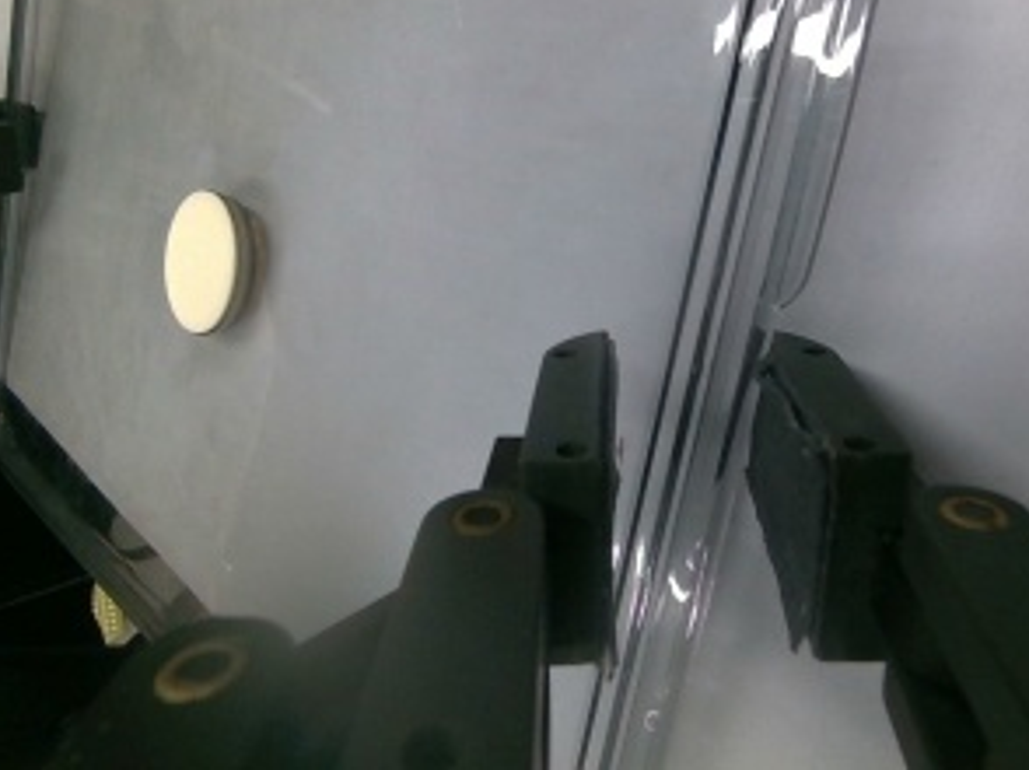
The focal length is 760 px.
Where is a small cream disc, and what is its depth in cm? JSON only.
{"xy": [204, 257], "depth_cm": 18.6}
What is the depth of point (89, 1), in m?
0.246
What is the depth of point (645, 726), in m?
0.098
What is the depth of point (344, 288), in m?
0.158
